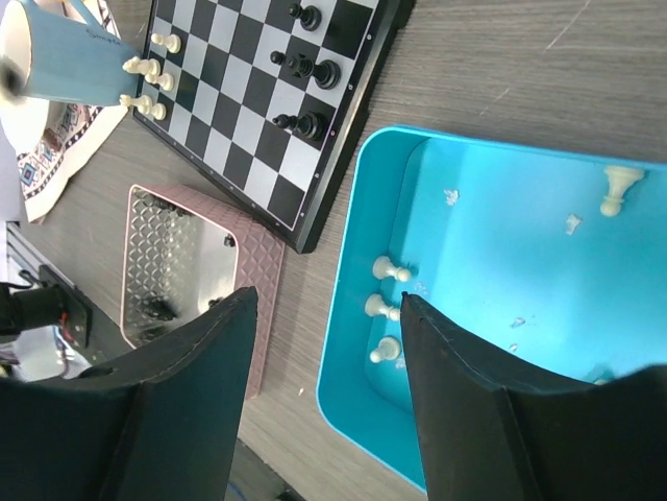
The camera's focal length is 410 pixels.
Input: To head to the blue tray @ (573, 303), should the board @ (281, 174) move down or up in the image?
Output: down
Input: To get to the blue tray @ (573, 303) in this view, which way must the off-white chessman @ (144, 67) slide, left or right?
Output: right
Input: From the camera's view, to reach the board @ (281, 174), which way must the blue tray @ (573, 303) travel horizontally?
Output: left
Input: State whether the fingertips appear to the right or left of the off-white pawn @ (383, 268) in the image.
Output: left
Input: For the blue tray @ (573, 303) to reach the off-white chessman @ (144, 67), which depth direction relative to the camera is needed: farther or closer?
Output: farther
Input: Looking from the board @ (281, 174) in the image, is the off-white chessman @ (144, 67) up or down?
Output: up
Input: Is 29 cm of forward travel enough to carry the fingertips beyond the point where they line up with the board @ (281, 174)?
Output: yes
